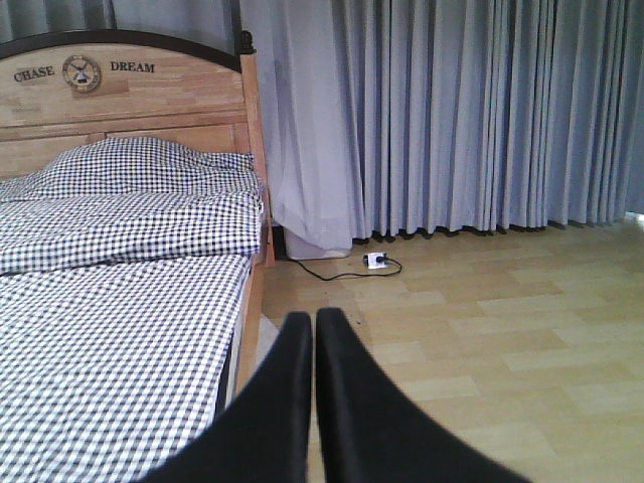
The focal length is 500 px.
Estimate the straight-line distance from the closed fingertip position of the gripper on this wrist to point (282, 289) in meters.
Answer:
2.035

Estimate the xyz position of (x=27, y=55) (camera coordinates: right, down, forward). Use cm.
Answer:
(-123.3, -71.5, 218.6)

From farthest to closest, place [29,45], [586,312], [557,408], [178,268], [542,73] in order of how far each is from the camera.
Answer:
[542,73]
[29,45]
[586,312]
[557,408]
[178,268]

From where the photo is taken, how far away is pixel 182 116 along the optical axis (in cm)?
229.4

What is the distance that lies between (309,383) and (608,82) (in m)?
2.993

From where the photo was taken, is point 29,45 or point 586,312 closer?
point 586,312

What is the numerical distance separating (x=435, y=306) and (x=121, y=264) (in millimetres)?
1181

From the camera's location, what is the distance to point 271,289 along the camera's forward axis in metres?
2.135

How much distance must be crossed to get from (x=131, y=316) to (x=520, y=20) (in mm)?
2318

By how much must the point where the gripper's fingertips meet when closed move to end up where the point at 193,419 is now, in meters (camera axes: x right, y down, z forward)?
(-0.179, 0.272, 0.644)

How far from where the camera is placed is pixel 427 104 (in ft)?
8.495

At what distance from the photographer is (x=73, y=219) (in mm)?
1588

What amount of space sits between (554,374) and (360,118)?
136.2 centimetres

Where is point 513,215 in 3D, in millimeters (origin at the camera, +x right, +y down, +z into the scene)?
(1112, -24, 2767)

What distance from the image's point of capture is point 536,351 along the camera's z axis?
1758 mm

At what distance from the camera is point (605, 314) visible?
6.420ft

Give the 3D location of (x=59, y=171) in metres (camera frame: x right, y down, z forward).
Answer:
(-1.020, -0.198, 2.040)

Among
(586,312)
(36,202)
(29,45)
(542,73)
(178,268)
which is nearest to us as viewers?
(178,268)

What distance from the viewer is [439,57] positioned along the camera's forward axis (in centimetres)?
249.3

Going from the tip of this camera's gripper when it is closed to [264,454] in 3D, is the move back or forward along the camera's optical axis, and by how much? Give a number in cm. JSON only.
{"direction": "back", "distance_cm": 5.5}

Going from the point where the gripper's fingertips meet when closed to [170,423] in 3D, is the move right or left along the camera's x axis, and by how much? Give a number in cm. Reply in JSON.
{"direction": "left", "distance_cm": 22.8}

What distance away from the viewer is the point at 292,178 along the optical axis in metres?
2.258

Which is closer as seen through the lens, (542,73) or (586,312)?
(586,312)

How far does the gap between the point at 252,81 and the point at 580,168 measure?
1799 millimetres

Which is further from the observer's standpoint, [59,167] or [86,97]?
[86,97]

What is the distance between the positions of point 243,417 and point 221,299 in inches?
41.44

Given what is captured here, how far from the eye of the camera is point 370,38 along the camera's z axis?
243.8 cm
